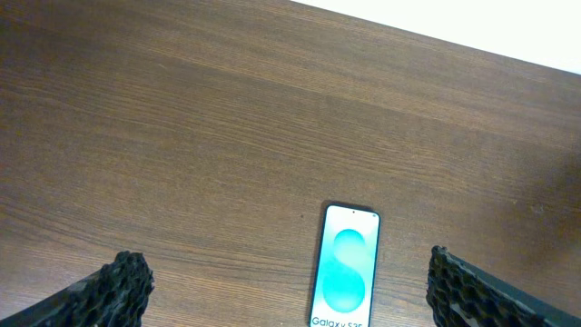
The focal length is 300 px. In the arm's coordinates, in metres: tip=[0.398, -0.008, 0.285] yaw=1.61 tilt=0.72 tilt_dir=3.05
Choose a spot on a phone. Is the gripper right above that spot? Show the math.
Phone: pixel (348, 251)
Going straight down, the gripper lands at: (262, 248)
Gap right in the picture ≈ 0.112 m
Gap up in the picture ≈ -0.003 m
Picture right, in the arm's axes = (cos(yaw), sin(yaw)) = (cos(1.61), sin(1.61)) = (-0.039, 0.999)
Picture up, in the arm's axes = (-sin(yaw), cos(yaw)) = (-0.999, -0.039)
Move = gap right · picture right + gap up · picture up = 0.112 · (-0.039, 0.999) + (-0.003) · (-0.999, -0.039) = (-0.001, 0.112) m
New position = tip + move = (0.398, -0.008) + (-0.001, 0.112) = (0.397, 0.104) m
Distance to move = √((-0.001)² + 0.112²) = 0.112 m
Lined up (within 0.02 m)? 0.112 ≥ 0.02, so no
